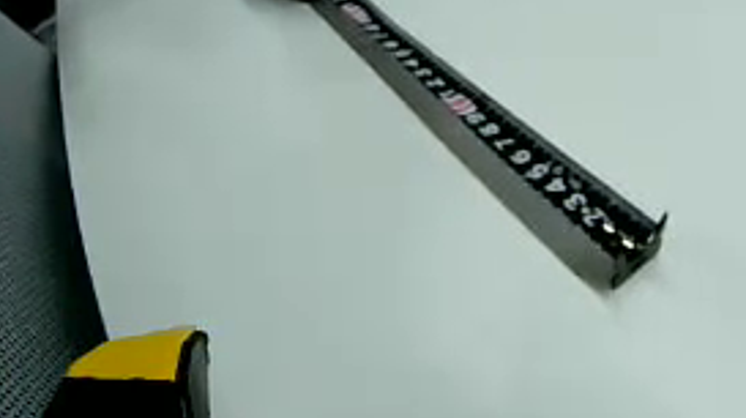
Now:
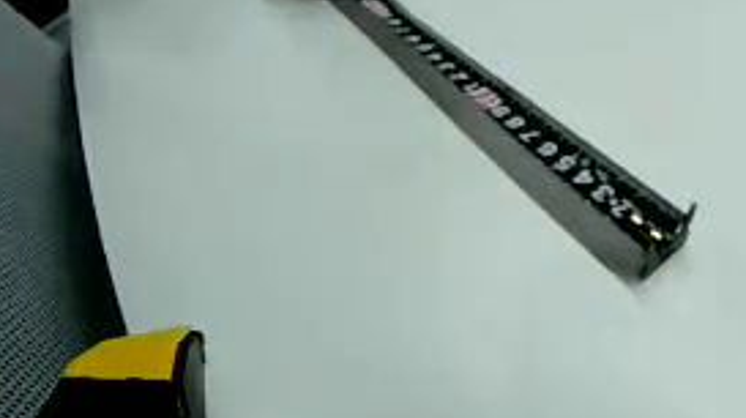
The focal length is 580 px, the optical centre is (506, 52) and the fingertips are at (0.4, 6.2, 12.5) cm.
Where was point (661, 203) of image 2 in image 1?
[632, 212]
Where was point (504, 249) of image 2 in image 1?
[482, 255]
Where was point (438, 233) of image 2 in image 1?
[413, 239]
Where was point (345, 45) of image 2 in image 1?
[328, 49]
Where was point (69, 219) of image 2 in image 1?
[53, 223]
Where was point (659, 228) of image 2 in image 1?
[631, 237]
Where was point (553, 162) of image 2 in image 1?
[526, 170]
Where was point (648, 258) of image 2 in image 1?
[619, 267]
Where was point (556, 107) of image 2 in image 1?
[528, 115]
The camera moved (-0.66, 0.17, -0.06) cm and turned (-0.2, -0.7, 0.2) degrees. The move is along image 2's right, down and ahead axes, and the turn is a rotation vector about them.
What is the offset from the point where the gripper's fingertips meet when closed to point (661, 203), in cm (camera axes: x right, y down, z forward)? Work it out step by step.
In image 1: (632, 212)
Lens distortion: too large to triangulate
Depth ≈ 19.6 cm
Right of the camera ≈ 5.5 cm
Down from the camera ≈ 5.4 cm
From the fingertips = (right, down, depth) - fingertips = (5.5, 5.4, 19.6) - (0.4, 6.2, 12.5) = (5.1, -0.8, 7.1) cm
If I closed now, would that point be between the fingertips? no
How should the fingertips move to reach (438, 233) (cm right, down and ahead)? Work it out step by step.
In image 1: (413, 239)
Lens distortion: too large to triangulate
Depth ≈ 20.8 cm
Right of the camera ≈ -2.5 cm
Down from the camera ≈ 6.8 cm
From the fingertips = (right, down, depth) - fingertips = (-2.5, 6.8, 20.8) - (0.4, 6.2, 12.5) = (-2.9, 0.6, 8.3) cm
If I closed now, would that point be between the fingertips? no
